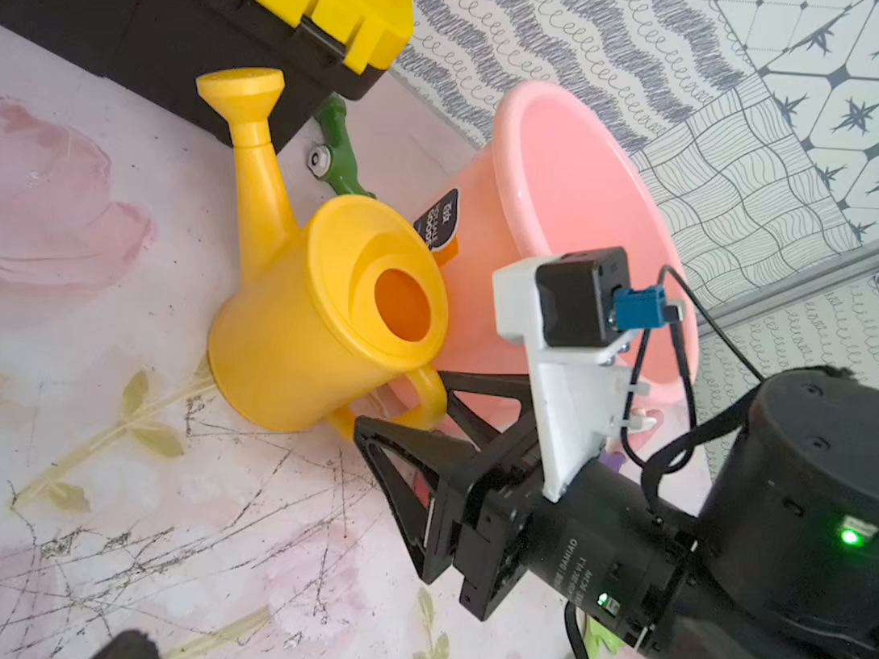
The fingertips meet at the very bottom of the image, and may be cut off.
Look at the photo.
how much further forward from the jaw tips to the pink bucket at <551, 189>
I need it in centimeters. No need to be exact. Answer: approx. 39 centimeters
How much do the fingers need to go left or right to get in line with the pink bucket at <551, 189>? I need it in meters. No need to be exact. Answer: right: 0.11 meters
